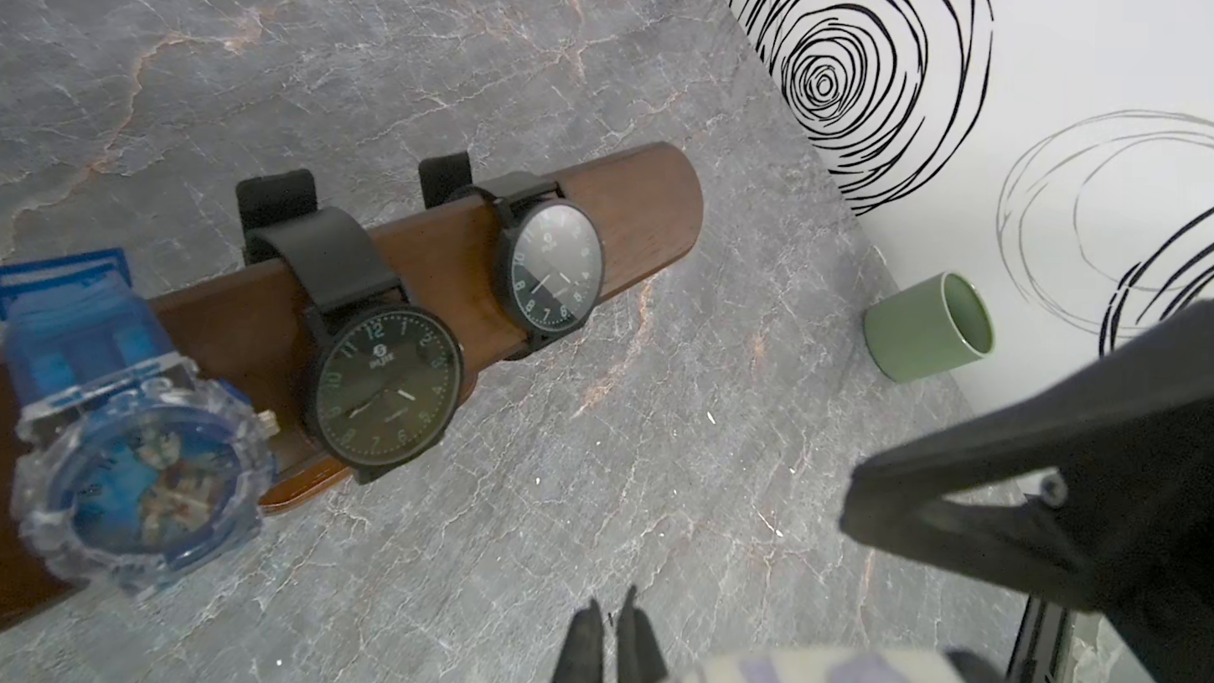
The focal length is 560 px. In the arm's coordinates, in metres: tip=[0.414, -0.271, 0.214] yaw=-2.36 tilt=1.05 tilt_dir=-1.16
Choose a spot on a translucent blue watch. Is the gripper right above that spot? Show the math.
Translucent blue watch: at (146, 472)
Spot straight below the gripper: (608, 633)
Offset right in the picture ≈ -0.074 m
Offset up in the picture ≈ 0.025 m
Picture right, in the arm's axes = (cos(yaw), sin(yaw)) = (cos(-2.36), sin(-2.36)) = (-0.710, -0.704)
Picture up, in the arm's axes = (-sin(yaw), cos(yaw)) = (0.704, -0.710)
Move = offset right * picture right + offset up * picture up = -0.074 * (-0.710, -0.704) + 0.025 * (0.704, -0.710) = (0.070, 0.034) m
Goal = tip + move = (0.414, -0.271) + (0.070, 0.034) = (0.484, -0.237) m
Distance to move = sqrt(0.070^2 + 0.034^2) = 0.078 m
Lined up (within 0.02 m)? 0.078 >= 0.02, so no
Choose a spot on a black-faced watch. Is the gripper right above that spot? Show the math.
Black-faced watch: at (548, 273)
Spot straight below the gripper: (608, 633)
Offset right in the picture ≈ 0.007 m (as if seen from straight overhead; perspective puts the point's pixel left of the landing spot)
Offset up in the picture ≈ 0.093 m
Picture right, in the arm's axes = (cos(yaw), sin(yaw)) = (cos(-2.36), sin(-2.36)) = (-0.710, -0.704)
Picture up, in the arm's axes = (-sin(yaw), cos(yaw)) = (0.704, -0.710)
Move = offset right * picture right + offset up * picture up = 0.007 * (-0.710, -0.704) + 0.093 * (0.704, -0.710) = (0.061, -0.071) m
Goal = tip + move = (0.414, -0.271) + (0.061, -0.071) = (0.475, -0.342) m
Distance to move = sqrt(0.061^2 + (-0.071)^2) = 0.094 m
Lined up (within 0.02 m)? 0.094 >= 0.02, so no
